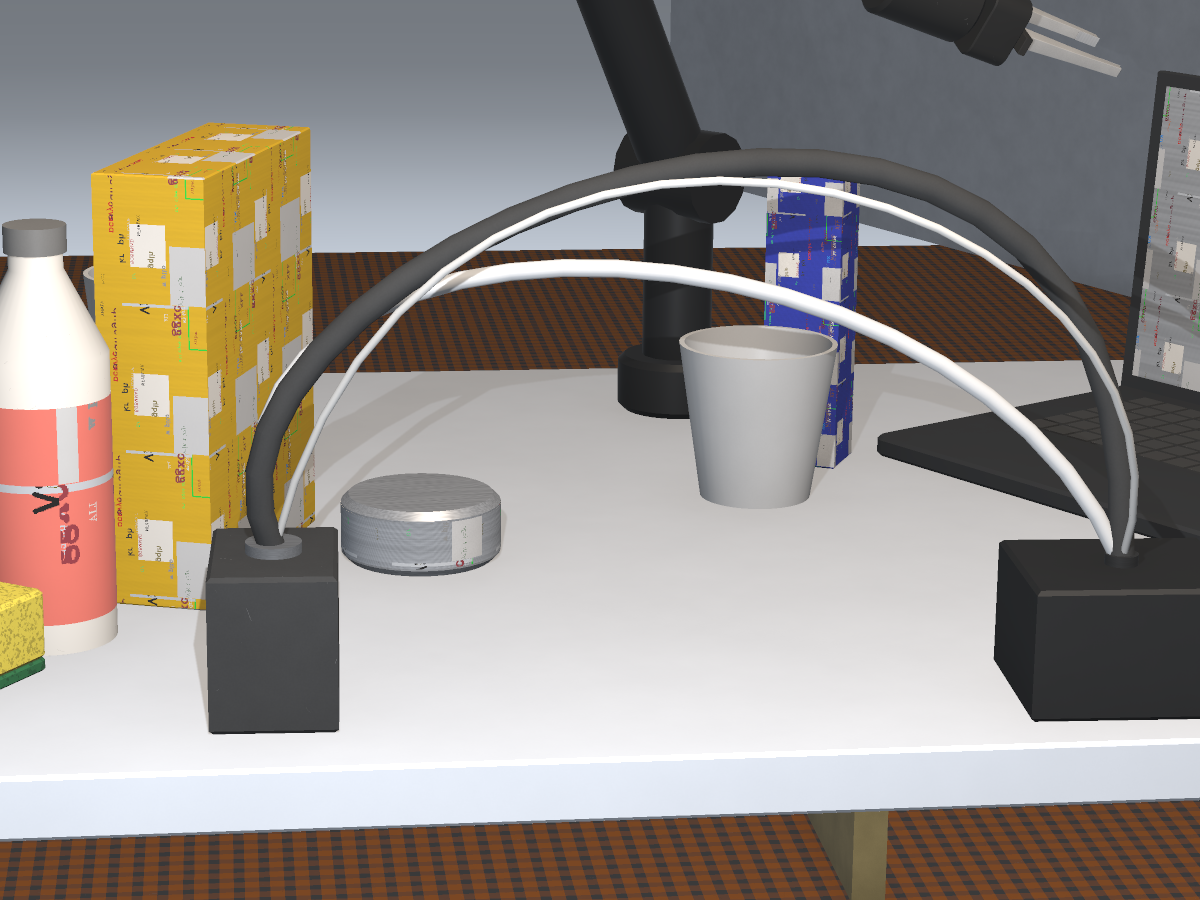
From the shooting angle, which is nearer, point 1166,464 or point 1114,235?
point 1166,464

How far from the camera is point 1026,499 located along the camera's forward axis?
1.763 metres

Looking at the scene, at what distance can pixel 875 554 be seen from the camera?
1.655 meters

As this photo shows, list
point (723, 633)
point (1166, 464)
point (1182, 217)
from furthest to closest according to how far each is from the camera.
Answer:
point (1182, 217), point (1166, 464), point (723, 633)

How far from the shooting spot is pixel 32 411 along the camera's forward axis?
4.739 ft

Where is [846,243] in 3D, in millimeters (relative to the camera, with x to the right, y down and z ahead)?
(144, -121, 1800)

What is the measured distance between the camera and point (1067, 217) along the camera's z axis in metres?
5.932

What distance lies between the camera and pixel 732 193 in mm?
1926

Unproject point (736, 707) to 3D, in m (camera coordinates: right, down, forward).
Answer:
(0.063, 0.119, 1.416)

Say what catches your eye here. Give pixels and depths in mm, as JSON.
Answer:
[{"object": "bottle", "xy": [55, 443], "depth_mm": 1451}, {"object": "box", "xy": [200, 340], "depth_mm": 1510}]

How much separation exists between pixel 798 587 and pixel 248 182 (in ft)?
1.151

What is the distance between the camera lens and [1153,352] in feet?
6.447

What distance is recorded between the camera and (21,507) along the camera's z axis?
145.7 cm

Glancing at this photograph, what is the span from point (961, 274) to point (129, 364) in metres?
4.578

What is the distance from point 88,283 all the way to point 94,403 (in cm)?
38.0

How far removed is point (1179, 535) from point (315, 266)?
442.9 centimetres

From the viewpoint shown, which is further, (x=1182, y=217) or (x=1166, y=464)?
(x=1182, y=217)

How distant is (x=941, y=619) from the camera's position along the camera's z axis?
1547 millimetres
